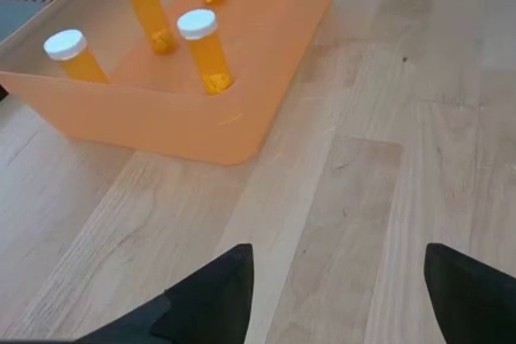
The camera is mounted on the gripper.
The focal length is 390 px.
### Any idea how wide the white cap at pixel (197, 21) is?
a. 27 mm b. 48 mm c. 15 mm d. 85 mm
a.

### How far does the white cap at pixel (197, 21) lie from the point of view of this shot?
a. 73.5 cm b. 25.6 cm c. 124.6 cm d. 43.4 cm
b.

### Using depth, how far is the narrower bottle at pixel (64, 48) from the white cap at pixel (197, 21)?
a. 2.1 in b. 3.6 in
b.

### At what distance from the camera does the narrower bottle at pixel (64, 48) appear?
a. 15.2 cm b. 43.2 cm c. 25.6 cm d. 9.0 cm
c.

